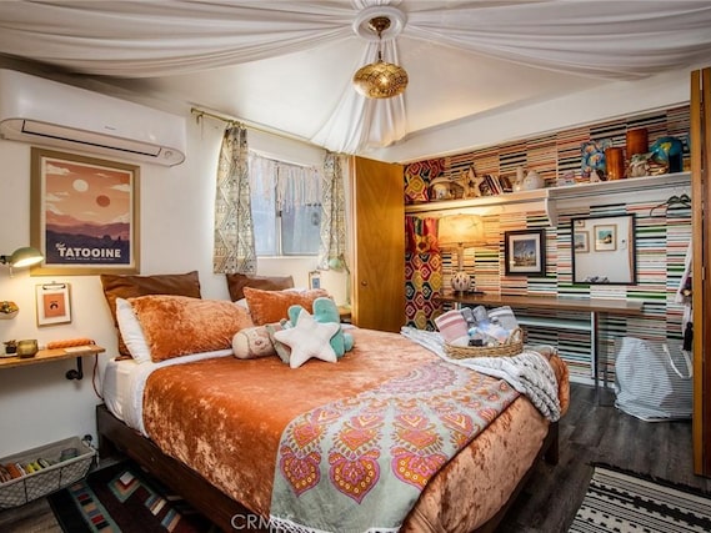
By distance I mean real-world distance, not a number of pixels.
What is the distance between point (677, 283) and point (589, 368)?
1013 millimetres

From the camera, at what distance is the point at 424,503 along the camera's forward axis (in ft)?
3.36

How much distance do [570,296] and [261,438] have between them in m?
3.21

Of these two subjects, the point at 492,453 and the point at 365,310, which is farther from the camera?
the point at 365,310

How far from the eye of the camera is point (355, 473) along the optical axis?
110cm

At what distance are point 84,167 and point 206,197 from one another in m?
0.81

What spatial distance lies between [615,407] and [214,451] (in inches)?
116

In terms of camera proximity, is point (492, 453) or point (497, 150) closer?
point (492, 453)

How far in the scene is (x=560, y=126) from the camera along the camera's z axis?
3197 mm

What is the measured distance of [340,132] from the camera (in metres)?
3.47

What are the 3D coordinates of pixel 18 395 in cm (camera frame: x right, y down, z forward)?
(-188, 72, 220)

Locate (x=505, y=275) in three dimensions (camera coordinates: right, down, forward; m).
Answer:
(1.54, 0.09, 3.98)

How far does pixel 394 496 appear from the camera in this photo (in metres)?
1.01

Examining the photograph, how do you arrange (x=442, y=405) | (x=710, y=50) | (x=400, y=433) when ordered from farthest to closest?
(x=710, y=50)
(x=442, y=405)
(x=400, y=433)

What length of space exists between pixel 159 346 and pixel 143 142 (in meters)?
1.25

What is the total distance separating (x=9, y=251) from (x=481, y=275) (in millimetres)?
3815

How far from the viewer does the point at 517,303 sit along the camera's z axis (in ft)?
11.0

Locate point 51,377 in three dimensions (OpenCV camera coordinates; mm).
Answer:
(-1784, 654, 2315)

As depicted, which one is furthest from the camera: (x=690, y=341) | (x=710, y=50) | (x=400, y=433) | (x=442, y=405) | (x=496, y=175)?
(x=496, y=175)

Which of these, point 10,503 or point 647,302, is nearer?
point 10,503

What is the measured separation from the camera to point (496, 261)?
13.3 feet

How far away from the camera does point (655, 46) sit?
2.04 metres

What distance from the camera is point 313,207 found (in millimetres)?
3868
